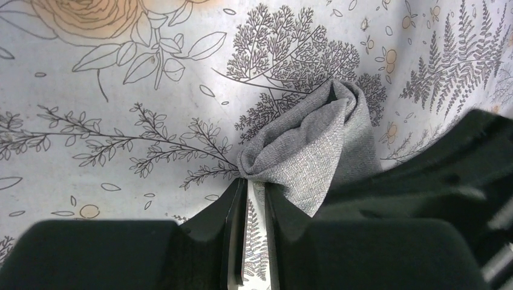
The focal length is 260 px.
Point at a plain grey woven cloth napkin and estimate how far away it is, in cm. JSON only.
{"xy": [308, 153], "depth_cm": 13.0}
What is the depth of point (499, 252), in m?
0.119
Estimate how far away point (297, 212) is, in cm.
9.1
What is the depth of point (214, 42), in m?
0.119
